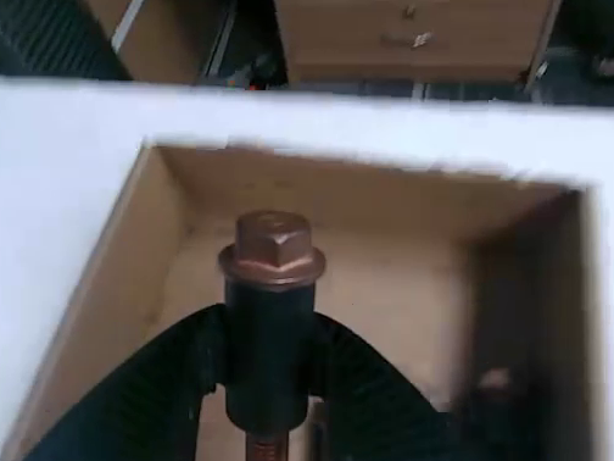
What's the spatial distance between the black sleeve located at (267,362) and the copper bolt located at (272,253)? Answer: They're about 27mm apart.
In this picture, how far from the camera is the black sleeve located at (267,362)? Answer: Maybe 122mm.
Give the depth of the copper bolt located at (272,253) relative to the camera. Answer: Roughly 114mm from the viewpoint.
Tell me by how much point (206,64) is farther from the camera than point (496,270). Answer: Point (206,64) sits 1160mm further back.
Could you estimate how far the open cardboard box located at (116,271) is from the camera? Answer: Its depth is about 188mm.
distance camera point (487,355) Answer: Depth: 203mm.
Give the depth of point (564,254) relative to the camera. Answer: Around 180mm.
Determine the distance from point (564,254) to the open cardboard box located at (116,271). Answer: That's roughly 149mm.
